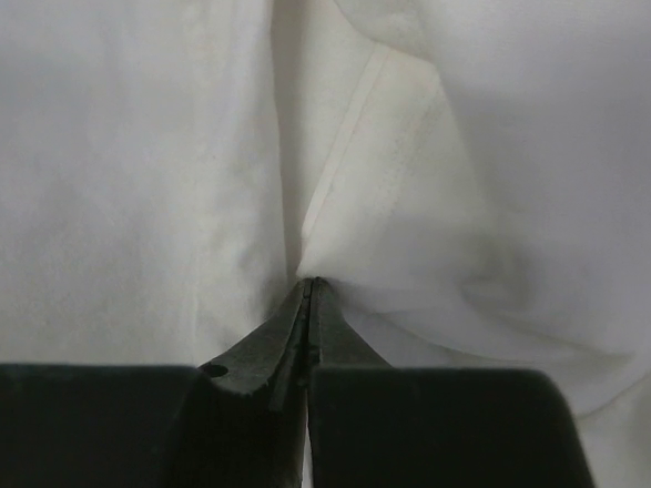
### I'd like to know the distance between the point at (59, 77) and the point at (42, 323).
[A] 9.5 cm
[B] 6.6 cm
A

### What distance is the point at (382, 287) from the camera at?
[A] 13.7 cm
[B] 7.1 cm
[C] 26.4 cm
A

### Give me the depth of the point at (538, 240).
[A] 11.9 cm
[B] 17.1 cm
A

